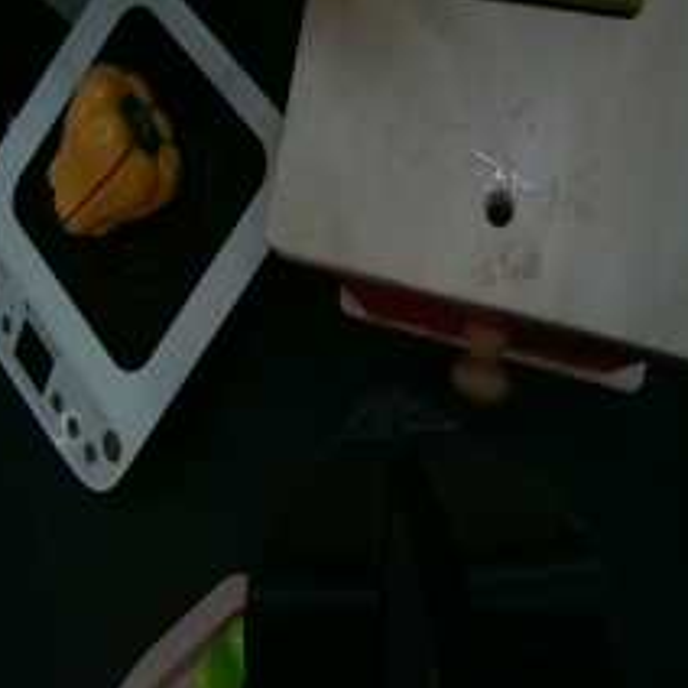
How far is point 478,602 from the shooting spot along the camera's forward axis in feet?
0.230

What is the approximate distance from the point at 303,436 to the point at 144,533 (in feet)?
0.330

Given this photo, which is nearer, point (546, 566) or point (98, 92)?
point (546, 566)

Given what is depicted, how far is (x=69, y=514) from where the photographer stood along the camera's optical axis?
29.7 cm

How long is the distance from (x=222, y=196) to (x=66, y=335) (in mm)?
98

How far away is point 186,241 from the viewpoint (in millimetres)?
246

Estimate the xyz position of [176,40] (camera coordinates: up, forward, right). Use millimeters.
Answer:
(113, 257, -83)

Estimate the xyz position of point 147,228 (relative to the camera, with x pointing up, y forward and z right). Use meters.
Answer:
(0.042, 0.253, -0.095)

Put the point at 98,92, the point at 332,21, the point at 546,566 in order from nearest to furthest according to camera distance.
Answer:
the point at 546,566 < the point at 332,21 < the point at 98,92

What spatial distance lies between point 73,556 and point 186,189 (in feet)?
0.568

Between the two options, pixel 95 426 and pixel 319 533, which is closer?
pixel 319 533

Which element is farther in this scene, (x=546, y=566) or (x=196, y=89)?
(x=196, y=89)

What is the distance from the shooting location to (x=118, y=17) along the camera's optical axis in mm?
264

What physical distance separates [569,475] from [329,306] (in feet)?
0.438

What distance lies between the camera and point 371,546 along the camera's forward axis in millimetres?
78

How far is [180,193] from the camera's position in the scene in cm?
25.0

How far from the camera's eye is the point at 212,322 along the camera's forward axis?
0.235 metres

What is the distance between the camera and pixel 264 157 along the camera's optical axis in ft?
0.780

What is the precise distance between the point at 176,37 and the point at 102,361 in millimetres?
125

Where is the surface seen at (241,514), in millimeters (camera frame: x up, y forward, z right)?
(-68, 272, -54)

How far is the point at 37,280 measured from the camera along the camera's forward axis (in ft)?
0.871

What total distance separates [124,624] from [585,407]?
258 mm

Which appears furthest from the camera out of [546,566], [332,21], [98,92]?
[98,92]
